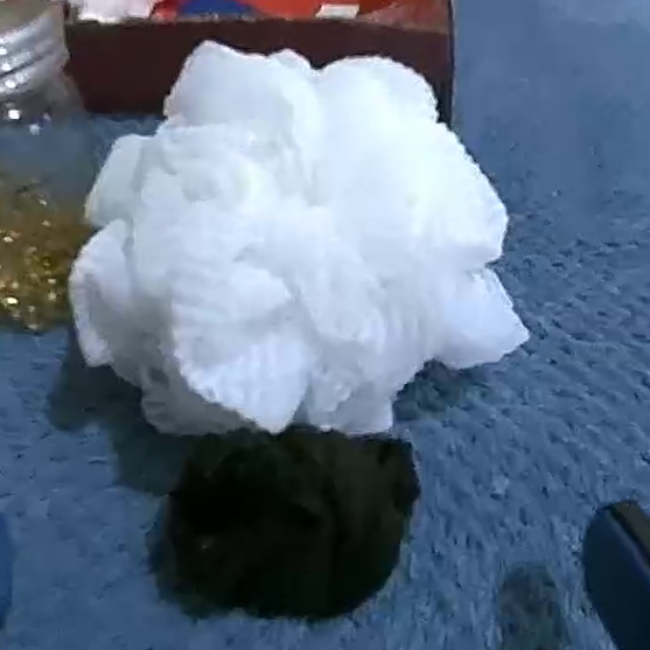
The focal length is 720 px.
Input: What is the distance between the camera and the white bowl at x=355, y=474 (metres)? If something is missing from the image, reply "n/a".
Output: n/a
Input: Where in the image can you see the black scrunchie? If something is missing from the image, reply "n/a".
Output: x=286, y=524
